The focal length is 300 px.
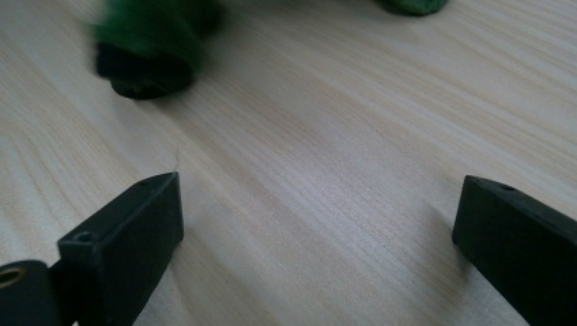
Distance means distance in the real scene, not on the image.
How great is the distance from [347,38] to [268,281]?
115mm

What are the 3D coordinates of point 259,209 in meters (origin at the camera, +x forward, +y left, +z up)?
(0.103, 0.010, -0.016)

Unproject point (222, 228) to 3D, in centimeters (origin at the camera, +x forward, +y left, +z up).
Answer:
(10.0, 2.2, -2.2)

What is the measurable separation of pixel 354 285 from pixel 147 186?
0.220ft

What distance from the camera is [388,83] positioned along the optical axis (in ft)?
0.42

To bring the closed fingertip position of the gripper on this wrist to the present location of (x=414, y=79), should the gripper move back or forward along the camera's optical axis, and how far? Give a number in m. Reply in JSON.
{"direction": "forward", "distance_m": 0.018}

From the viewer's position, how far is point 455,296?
0.09 metres

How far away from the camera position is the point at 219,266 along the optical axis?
3.73 inches

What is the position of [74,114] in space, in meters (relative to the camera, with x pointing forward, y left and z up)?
(0.122, 0.089, 0.020)

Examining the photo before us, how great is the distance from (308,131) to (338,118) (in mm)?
14

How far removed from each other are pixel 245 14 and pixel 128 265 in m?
0.13

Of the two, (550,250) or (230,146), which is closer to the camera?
(550,250)

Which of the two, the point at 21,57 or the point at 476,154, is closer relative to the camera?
the point at 476,154

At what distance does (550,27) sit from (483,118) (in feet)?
0.24

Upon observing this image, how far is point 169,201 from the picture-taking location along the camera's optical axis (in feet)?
0.25

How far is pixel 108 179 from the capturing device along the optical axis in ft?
0.35

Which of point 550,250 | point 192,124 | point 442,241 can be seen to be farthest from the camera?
point 192,124

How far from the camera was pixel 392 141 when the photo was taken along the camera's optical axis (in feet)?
0.38

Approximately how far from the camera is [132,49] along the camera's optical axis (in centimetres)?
10.3

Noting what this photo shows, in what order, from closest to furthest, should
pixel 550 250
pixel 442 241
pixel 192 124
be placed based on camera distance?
pixel 550 250, pixel 442 241, pixel 192 124

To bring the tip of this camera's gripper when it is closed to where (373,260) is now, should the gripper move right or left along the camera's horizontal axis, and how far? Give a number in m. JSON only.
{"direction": "right", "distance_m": 0.019}

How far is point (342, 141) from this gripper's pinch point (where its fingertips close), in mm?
20

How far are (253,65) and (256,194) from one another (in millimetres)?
63

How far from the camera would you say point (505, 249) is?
2.63 inches

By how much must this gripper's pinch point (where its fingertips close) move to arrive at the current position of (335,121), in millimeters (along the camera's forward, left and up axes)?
(8, -10, 23)

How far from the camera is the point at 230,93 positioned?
127 millimetres

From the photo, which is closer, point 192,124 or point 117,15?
point 117,15
